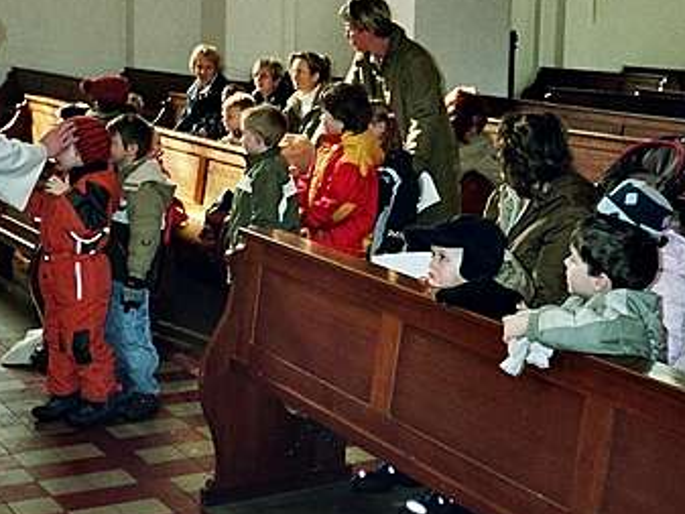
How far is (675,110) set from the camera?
10.9m

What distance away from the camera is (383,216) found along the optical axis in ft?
21.5

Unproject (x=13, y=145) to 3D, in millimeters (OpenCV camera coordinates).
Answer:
(-1342, -455, 5664)

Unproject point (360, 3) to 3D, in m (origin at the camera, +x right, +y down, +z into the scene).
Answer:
(0.09, -1.30, 7.08)

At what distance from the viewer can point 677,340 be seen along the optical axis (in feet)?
14.5

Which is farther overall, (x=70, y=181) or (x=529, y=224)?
(x=70, y=181)

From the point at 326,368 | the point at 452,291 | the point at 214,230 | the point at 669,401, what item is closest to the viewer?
the point at 669,401

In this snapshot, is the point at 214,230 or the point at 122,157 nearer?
the point at 122,157

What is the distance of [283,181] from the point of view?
20.9 feet

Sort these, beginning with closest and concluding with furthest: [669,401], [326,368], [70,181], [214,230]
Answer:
[669,401], [326,368], [70,181], [214,230]

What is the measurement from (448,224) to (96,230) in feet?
7.64

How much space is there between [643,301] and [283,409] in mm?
2089

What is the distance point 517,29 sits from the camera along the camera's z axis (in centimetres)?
1927

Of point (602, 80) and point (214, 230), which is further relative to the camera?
point (602, 80)

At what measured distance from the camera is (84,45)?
17.3 m

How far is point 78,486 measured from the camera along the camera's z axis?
543cm

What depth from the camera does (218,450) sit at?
17.2ft

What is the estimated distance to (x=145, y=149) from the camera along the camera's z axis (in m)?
6.30

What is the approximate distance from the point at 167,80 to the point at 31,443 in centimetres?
967

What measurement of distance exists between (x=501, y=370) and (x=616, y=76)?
15.0 m

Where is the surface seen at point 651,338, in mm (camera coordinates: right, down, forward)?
(784, 206, 3560)

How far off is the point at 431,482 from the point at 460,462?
0.17 m

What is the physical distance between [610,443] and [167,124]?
348 inches
